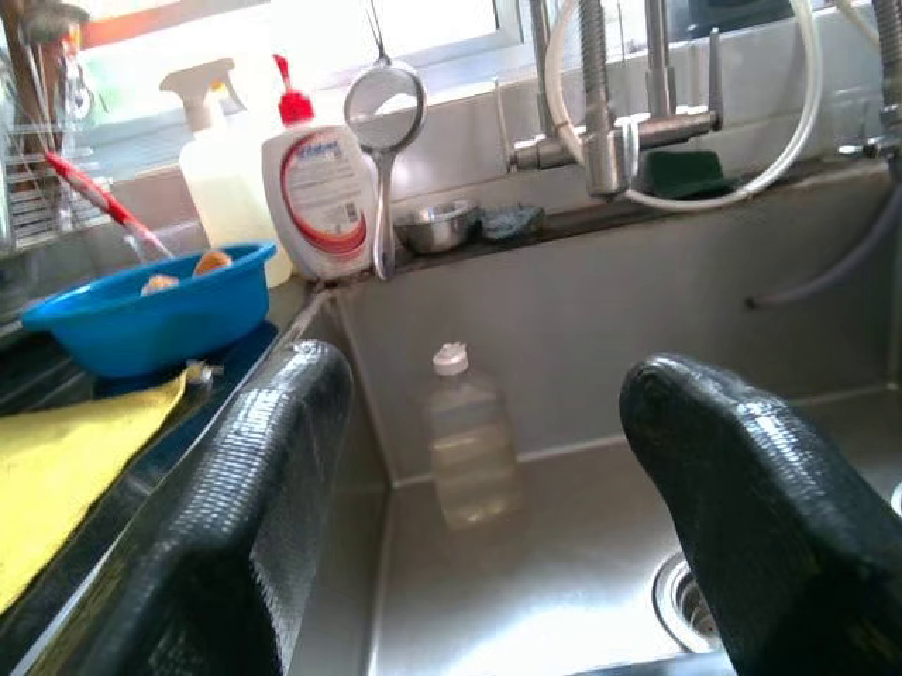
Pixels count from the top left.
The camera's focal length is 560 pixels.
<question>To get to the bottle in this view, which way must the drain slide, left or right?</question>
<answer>left</answer>
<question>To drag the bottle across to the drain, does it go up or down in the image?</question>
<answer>down</answer>
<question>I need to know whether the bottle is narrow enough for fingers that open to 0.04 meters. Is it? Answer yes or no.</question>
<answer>no</answer>
